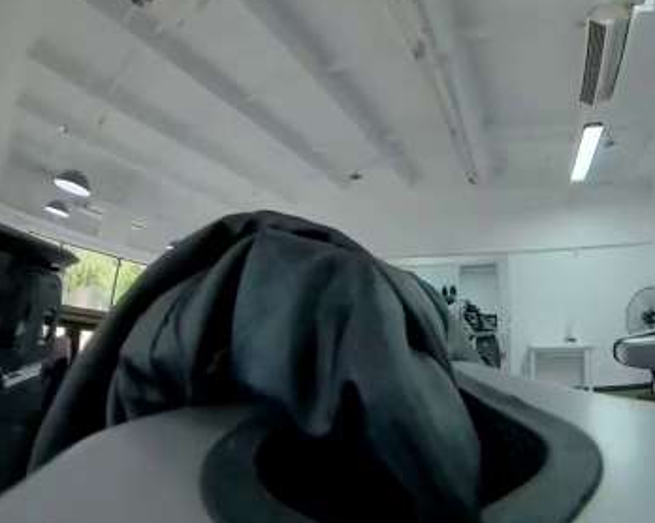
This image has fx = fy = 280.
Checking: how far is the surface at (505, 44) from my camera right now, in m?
~1.81m.
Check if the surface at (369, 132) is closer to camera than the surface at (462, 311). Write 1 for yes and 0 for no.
0
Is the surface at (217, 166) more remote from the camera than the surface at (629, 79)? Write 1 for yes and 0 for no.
1
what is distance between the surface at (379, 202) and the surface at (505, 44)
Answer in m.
~3.71m.
